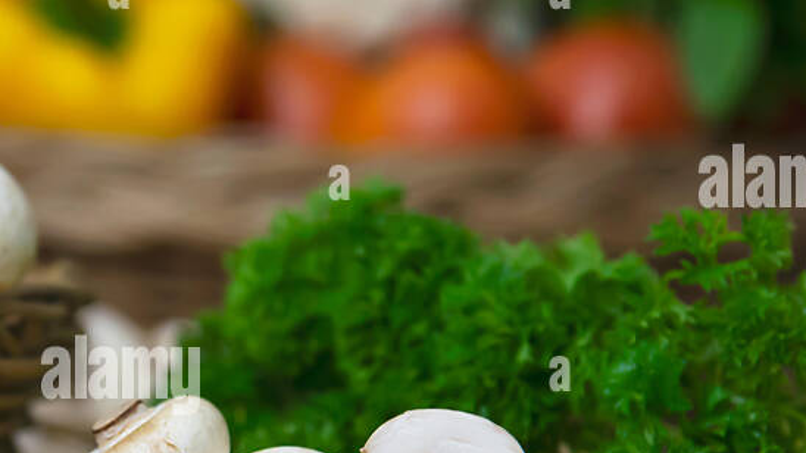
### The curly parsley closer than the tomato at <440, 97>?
yes

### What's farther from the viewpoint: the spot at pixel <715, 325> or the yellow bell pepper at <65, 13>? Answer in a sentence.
That would be the yellow bell pepper at <65, 13>.

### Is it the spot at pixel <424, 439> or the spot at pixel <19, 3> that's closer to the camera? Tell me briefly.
The spot at pixel <424, 439>, it seems.

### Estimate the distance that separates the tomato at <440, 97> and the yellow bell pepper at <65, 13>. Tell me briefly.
About 11.9 cm apart.

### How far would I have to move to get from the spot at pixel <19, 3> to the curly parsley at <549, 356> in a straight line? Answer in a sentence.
My estimate is 32.3 cm.

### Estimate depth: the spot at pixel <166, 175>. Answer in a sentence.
The spot at pixel <166, 175> sits about 72.1 cm away.

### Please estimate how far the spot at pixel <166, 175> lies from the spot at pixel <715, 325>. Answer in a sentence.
My estimate is 24.7 cm.

